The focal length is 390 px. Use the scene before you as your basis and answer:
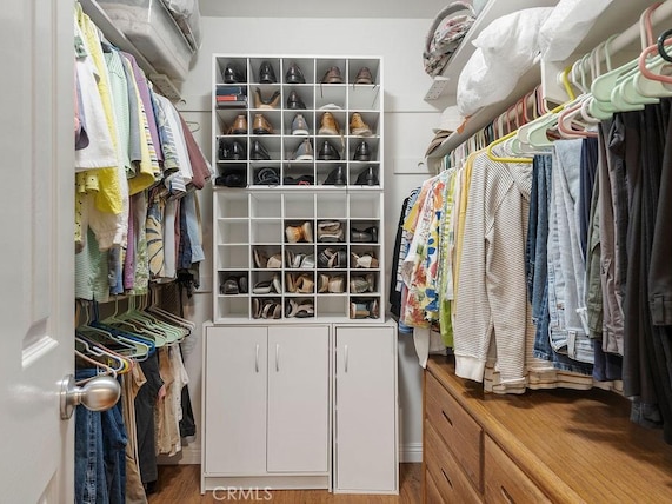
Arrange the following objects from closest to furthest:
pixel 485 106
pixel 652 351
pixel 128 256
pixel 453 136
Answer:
pixel 652 351, pixel 128 256, pixel 485 106, pixel 453 136

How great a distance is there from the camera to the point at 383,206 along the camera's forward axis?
207cm

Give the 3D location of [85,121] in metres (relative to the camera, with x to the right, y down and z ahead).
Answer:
(-0.63, -0.33, 0.97)

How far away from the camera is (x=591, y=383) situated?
46.5 inches

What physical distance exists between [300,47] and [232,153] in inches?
31.4

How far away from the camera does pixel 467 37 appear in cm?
167

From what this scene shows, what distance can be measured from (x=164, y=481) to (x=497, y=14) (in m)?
2.65

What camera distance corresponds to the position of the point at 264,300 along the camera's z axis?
6.96ft

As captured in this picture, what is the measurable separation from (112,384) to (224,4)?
2.27m

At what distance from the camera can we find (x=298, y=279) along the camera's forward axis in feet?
6.99

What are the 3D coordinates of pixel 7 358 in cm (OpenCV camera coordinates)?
(-37, 12, 44)

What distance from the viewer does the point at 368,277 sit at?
7.22 ft

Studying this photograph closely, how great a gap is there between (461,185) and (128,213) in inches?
42.5

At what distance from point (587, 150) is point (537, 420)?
0.71 meters

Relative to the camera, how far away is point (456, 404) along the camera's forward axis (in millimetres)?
1348

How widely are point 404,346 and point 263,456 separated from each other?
970mm

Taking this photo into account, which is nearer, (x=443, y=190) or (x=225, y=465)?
(x=443, y=190)

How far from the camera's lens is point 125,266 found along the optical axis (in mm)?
1229

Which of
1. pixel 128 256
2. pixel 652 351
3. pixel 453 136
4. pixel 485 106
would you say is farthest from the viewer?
pixel 453 136

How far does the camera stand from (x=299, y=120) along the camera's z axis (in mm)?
2091

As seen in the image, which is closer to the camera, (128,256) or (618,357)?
(618,357)

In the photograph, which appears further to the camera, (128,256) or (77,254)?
(128,256)

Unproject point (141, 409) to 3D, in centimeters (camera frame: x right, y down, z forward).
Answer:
(-79, 64, 158)
